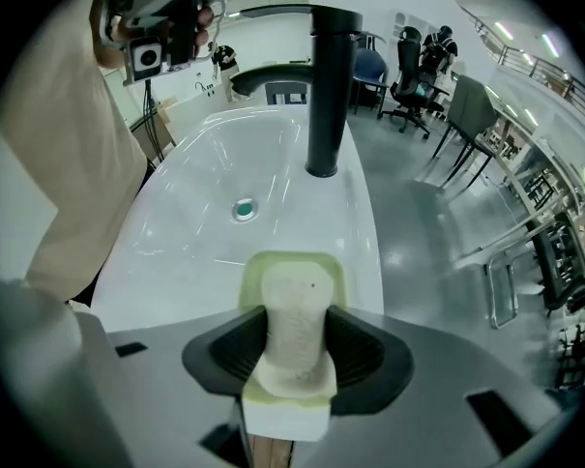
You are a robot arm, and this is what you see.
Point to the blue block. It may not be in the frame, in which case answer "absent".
absent
What's the camera's distance to the spot at pixel (412,137)? Answer in a sentence.
The camera is separated from the spot at pixel (412,137) by 1.158m.
Quick one: depth of the white sink at (230,166)? Answer in a sentence. It may not be in the frame, in which case answer "absent".
Seen from the camera, the white sink at (230,166) lies at a depth of 0.328m.
